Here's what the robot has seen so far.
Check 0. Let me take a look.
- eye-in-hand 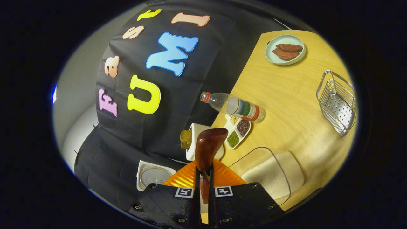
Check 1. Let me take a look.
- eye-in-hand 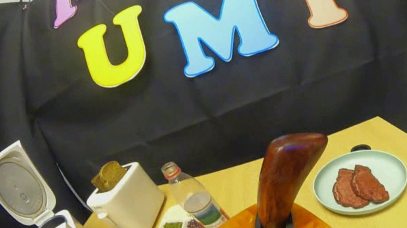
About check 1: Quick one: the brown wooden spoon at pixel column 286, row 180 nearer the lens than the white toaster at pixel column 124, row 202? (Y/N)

Y

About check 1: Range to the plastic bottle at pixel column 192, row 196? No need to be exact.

37cm

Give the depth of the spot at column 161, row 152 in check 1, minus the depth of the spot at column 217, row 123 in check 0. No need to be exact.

21cm

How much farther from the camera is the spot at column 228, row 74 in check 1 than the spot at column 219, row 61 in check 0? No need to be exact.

17cm

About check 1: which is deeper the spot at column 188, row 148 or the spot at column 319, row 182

The spot at column 188, row 148

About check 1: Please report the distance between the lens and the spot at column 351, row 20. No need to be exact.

63cm

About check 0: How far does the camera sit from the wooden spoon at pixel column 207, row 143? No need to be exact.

9cm

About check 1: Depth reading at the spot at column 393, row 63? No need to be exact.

60cm

